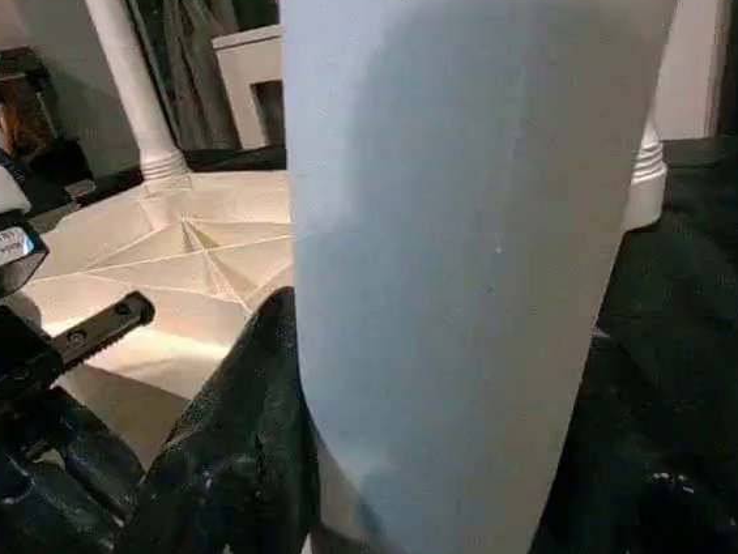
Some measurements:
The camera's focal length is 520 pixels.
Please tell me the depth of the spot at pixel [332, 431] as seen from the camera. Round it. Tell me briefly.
Looks like 7 centimeters.

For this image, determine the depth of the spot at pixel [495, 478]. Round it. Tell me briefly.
Depth: 6 centimeters.

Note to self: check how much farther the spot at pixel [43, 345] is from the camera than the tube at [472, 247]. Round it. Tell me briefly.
Around 16 centimeters, I think.

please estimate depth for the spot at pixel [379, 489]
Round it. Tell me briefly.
Close to 7 centimeters.

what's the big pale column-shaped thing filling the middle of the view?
a table leg

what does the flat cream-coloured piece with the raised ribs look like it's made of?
molded plastic

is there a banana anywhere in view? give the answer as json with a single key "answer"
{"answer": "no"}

